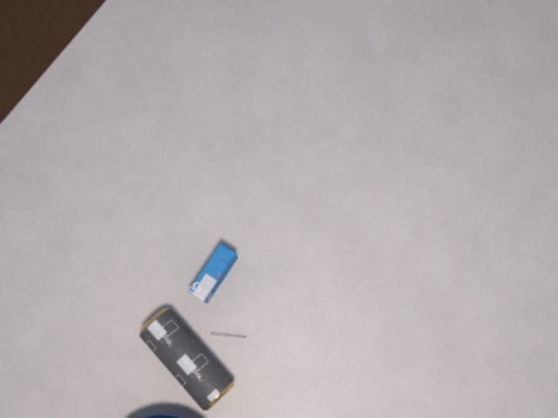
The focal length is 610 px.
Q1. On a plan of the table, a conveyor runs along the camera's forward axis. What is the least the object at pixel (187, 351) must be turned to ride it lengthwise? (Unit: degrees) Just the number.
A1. 44

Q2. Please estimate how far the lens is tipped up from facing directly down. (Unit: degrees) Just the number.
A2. 13

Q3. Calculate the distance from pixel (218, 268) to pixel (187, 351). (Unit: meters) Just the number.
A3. 0.111

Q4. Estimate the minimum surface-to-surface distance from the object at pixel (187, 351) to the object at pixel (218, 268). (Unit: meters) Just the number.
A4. 0.032

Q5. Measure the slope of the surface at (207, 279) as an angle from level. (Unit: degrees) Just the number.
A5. 0

